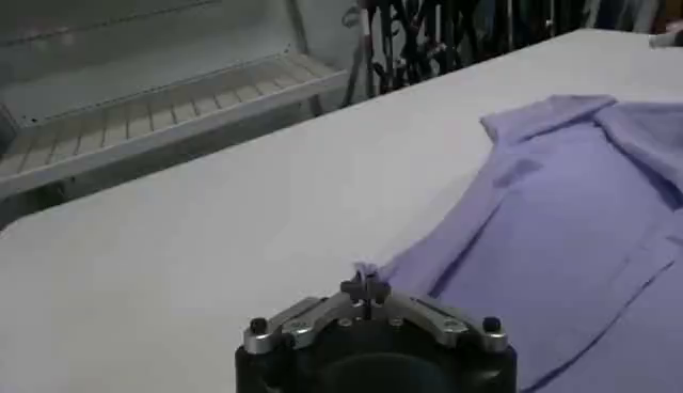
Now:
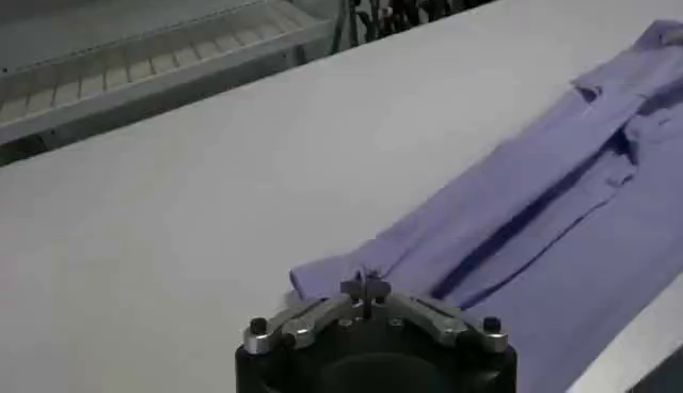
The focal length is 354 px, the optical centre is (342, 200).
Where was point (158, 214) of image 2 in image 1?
[181, 268]
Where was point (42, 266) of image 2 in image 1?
[56, 326]
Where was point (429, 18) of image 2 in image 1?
[440, 70]
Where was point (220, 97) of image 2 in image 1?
[243, 146]
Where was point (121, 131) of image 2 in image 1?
[143, 181]
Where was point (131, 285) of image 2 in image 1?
[152, 350]
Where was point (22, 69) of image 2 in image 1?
[50, 120]
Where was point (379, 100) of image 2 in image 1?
[406, 150]
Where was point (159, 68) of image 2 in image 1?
[180, 118]
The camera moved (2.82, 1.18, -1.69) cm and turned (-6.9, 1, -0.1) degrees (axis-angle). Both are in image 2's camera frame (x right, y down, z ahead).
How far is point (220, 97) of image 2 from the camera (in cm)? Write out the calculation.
Match in image 1: (243, 146)
Lens distortion: small
With the camera's turn undone = (243, 146) rotated by (6.9, -1, 0.1) degrees = (234, 101)
Disparity in x = 234 - 220 = 14 px
Pixels from centre = 234 - 342 = -108 px
Depth = (focal length * move right - pixels from centre * move ahead) / disparity = (354 * 2.82 - (-108) * (-1.69)) / 14 = (998.28 - 182.52) / 14 = 815.76 / 14 = 58.3 cm
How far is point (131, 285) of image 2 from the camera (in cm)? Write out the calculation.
Match in image 1: (152, 350)
Lens distortion: small
With the camera's turn undone = (152, 350) rotated by (6.9, -1, 0.1) degrees = (152, 303)
Disparity in x = 152 - 131 = 21 px
Pixels from centre = 152 - 342 = -190 px
Depth = (focal length * move right - pixels from centre * move ahead) / disparity = (354 * 2.82 - (-190) * (-1.69)) / 21 = (998.28 - 321.1) / 21 = 677.18 / 21 = 32.2 cm
